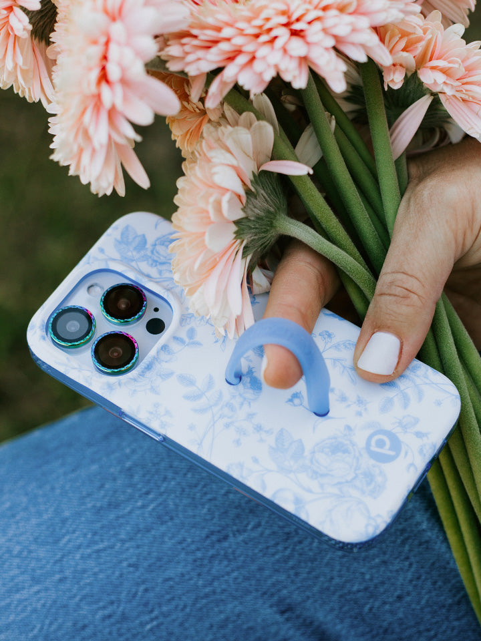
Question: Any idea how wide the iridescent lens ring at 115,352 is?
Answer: About 1.7 centimetres

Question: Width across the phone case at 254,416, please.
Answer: About 7.2 centimetres

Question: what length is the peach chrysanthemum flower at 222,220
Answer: About 7.3 centimetres

